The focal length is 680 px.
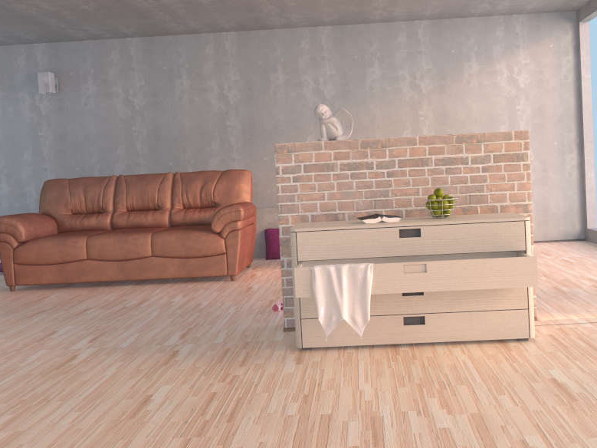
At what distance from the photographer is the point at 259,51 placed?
291 inches

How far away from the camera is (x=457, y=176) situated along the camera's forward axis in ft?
12.2

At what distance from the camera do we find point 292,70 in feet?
24.2

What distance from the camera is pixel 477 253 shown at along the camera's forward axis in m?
3.43

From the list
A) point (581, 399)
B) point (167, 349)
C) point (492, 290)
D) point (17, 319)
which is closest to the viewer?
point (581, 399)

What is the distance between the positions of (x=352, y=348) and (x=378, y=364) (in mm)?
309

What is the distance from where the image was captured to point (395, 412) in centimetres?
248

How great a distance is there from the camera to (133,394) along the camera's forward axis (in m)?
2.90

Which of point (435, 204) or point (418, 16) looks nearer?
point (435, 204)

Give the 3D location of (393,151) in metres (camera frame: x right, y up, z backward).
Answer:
(0.53, 0.40, -3.74)

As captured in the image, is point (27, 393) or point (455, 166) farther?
point (455, 166)

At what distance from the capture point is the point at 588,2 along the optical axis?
21.9 ft

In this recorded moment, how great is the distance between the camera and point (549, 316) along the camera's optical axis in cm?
382

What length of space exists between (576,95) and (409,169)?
168 inches

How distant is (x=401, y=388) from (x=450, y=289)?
1.92 ft

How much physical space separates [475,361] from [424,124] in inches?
182

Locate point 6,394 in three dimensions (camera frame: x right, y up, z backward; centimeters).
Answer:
(-125, -73, -303)

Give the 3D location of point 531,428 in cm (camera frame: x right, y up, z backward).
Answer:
(77, -68, -225)

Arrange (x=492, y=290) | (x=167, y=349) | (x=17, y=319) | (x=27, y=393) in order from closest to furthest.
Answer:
(x=27, y=393)
(x=492, y=290)
(x=167, y=349)
(x=17, y=319)

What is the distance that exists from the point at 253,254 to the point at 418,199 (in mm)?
3140

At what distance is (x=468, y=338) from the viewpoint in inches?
131

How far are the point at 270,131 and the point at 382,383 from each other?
4.96m
